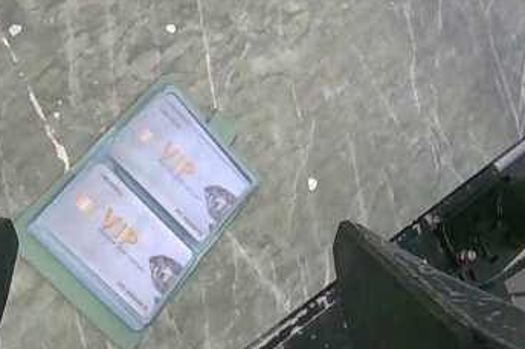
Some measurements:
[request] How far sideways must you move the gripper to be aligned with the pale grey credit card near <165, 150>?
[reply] left 2.4 cm
